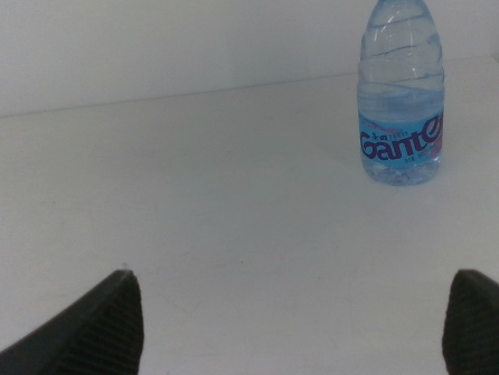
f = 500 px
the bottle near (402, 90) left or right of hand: Right.
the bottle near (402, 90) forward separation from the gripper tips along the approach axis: 0.267 metres.
